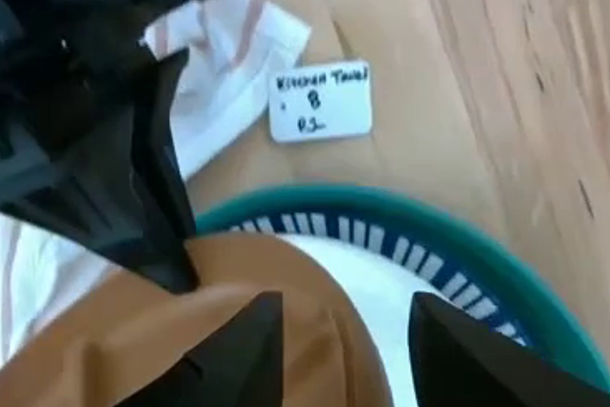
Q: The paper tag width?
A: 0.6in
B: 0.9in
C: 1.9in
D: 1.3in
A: C
